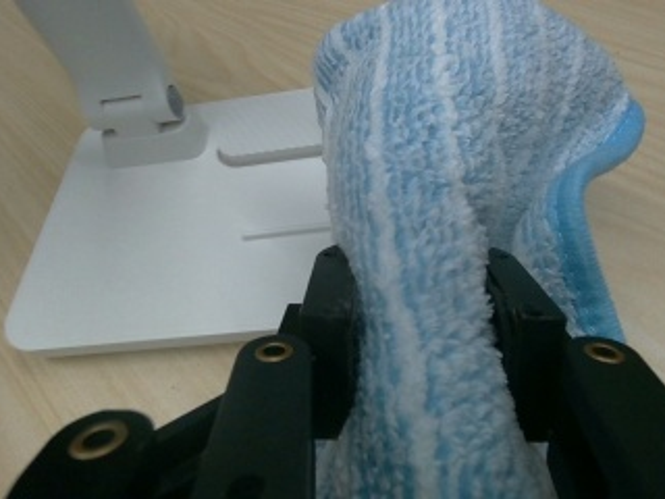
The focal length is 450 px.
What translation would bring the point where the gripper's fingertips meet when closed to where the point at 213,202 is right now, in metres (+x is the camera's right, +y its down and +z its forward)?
(-0.068, -0.026, 0.082)

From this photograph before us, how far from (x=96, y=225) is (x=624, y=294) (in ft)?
0.698

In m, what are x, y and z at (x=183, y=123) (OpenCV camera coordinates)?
(-0.067, -0.057, 0.212)

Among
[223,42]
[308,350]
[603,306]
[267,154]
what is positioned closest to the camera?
[308,350]

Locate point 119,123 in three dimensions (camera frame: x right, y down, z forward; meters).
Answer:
(-0.094, -0.056, 0.209)

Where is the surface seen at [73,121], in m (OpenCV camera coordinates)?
(-0.148, -0.073, 0.271)

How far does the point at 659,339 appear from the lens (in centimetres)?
13.9

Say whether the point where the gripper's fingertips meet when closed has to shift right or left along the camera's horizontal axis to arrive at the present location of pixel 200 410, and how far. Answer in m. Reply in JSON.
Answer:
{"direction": "left", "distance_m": 0.038}

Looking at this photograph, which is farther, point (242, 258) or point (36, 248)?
point (36, 248)

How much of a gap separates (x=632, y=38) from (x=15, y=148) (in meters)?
0.339

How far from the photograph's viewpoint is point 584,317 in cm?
9.2

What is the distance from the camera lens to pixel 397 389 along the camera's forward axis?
6.9cm

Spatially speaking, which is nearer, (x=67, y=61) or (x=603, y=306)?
(x=603, y=306)

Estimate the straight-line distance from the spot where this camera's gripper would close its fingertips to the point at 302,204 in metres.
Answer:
0.081

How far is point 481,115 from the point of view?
0.087m

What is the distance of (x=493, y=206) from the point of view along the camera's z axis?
0.090 metres

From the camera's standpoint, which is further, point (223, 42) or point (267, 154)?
point (223, 42)

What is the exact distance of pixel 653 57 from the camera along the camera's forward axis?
21.0cm

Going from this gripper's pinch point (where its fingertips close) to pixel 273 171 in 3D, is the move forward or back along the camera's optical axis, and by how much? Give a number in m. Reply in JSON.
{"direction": "forward", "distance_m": 0.084}

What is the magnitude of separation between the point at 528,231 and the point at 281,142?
0.429ft

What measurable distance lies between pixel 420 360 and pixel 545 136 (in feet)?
0.194

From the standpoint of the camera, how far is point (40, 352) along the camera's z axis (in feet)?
0.588

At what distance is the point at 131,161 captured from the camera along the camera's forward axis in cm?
22.0

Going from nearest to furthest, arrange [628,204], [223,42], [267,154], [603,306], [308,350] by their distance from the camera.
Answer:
[308,350], [603,306], [628,204], [267,154], [223,42]

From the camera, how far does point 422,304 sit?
0.074 m

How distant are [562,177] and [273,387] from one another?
80 millimetres

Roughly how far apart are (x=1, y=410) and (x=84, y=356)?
32mm
